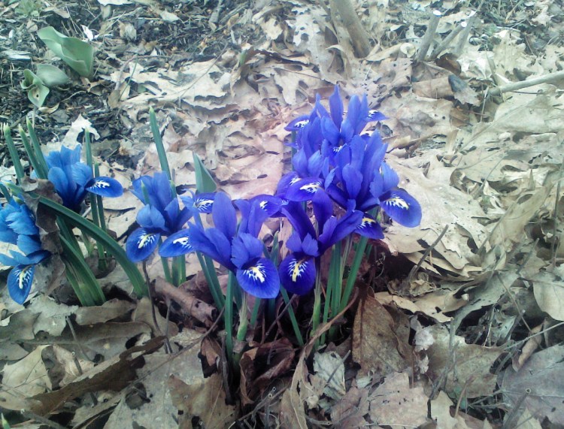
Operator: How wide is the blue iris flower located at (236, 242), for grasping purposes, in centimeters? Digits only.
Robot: 6
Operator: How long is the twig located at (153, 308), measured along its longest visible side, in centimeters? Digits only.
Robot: 6
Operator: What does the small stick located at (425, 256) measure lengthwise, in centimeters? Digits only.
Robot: 5
